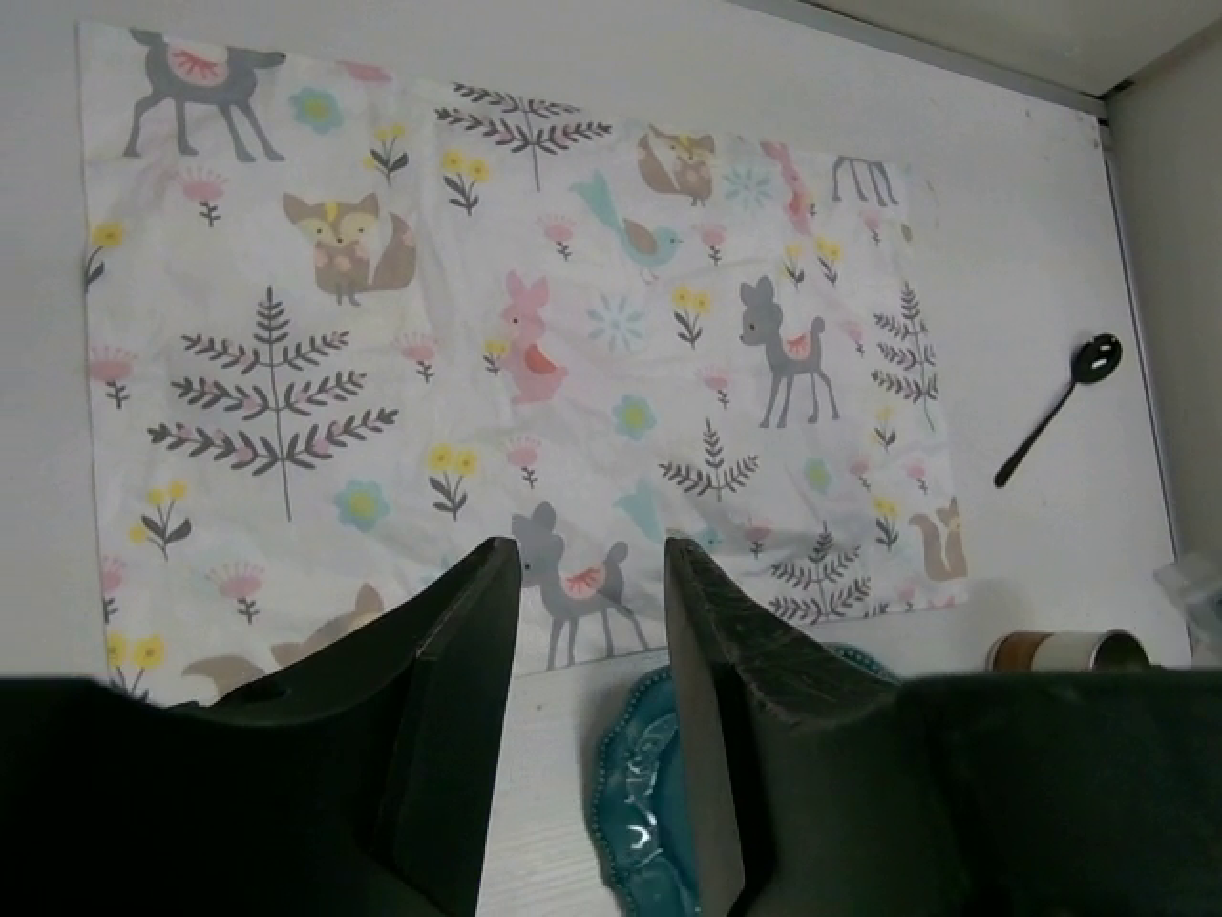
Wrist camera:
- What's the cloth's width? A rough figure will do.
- 34 centimetres, roughly.
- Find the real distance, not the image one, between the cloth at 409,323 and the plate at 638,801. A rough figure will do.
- roughly 29 centimetres
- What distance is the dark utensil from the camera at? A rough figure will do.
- 67 centimetres.
